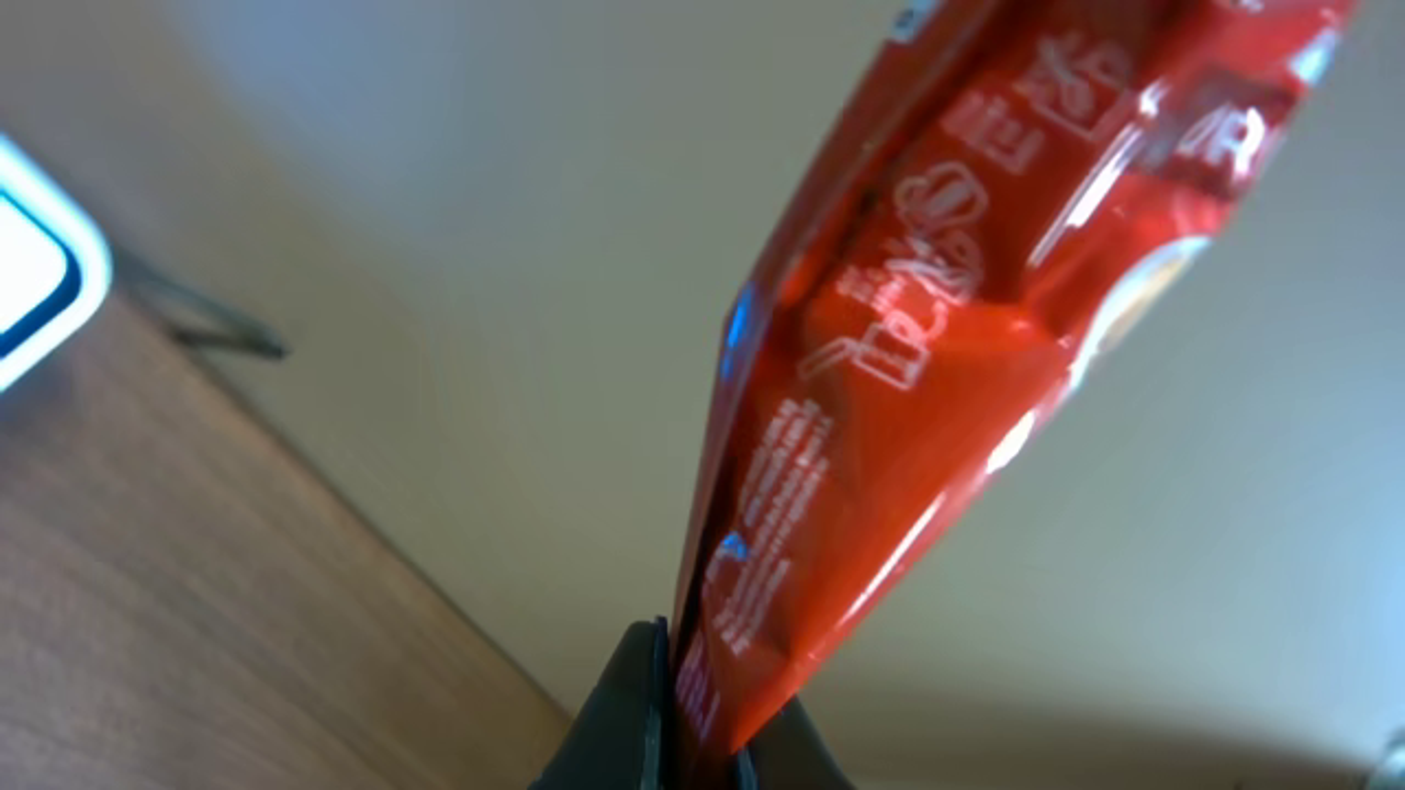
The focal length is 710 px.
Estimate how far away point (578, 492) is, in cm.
41.8
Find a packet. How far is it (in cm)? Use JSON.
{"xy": [1057, 134], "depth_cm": 5.3}
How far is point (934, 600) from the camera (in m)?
0.43
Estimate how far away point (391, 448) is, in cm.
40.6
